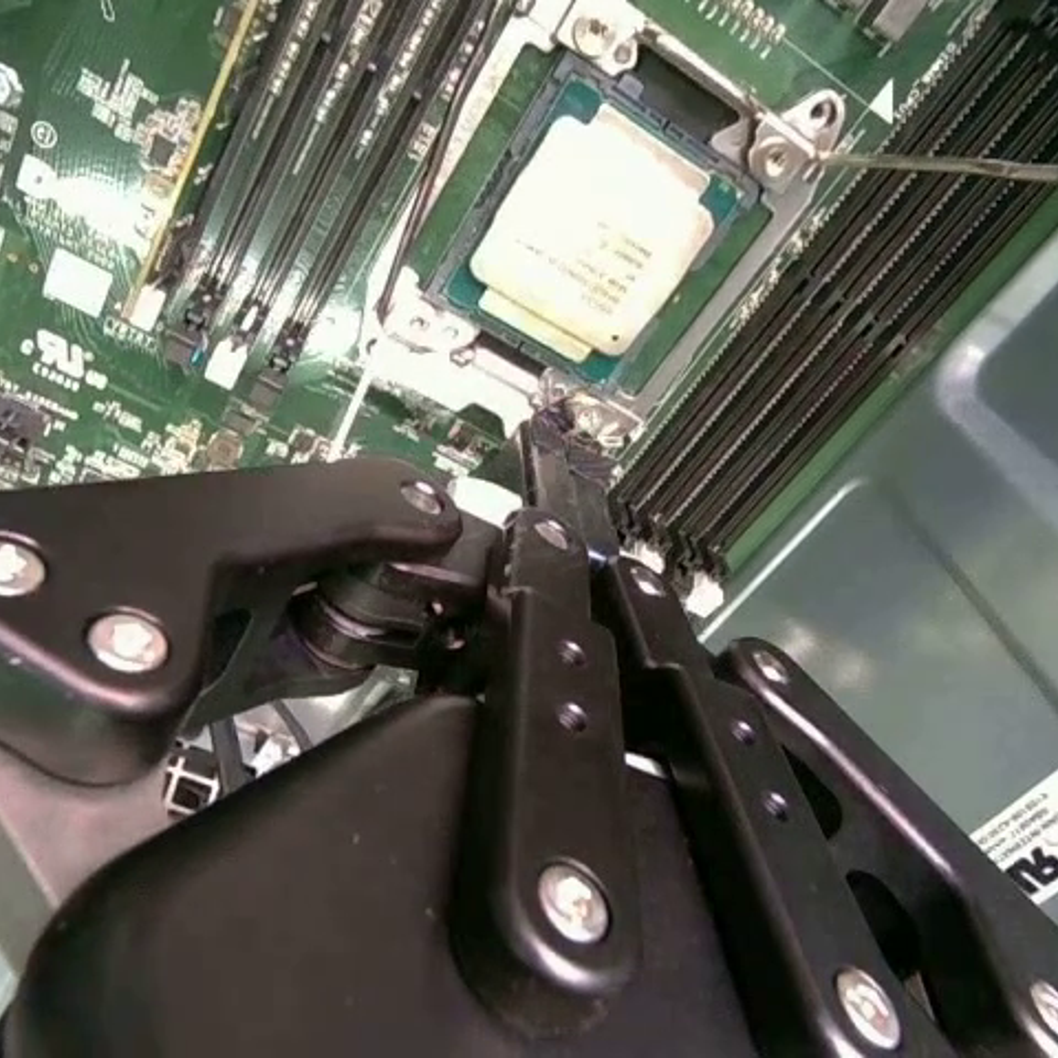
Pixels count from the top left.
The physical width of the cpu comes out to 4 cm.
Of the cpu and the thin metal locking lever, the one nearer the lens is the thin metal locking lever.
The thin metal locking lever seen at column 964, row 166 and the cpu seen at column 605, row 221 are 7 cm apart.
